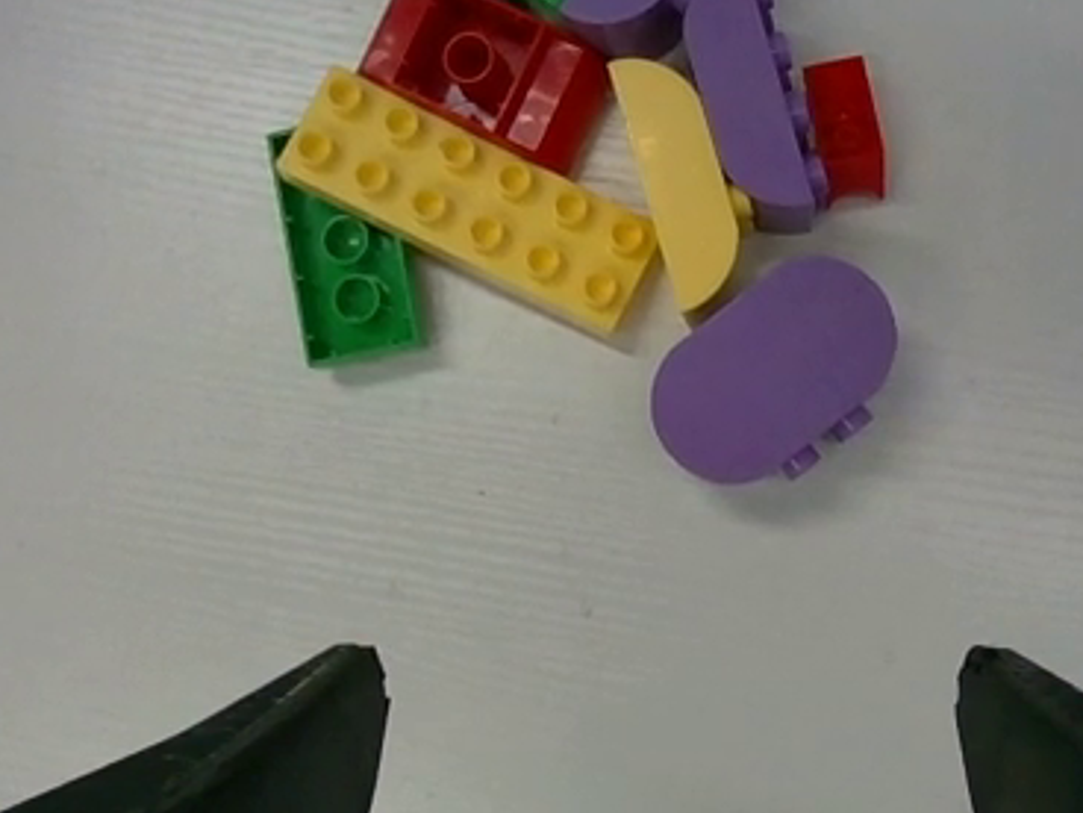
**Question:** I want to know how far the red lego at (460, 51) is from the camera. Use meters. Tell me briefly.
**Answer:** Seen from the camera, the red lego at (460, 51) lies at a depth of 0.294 meters.

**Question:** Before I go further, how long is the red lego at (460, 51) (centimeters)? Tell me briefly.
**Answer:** At full length, the red lego at (460, 51) measures close to 5.9 centimeters.

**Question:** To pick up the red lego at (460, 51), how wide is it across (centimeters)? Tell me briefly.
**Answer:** The span of the red lego at (460, 51) from edge to edge is 3.2 centimeters.

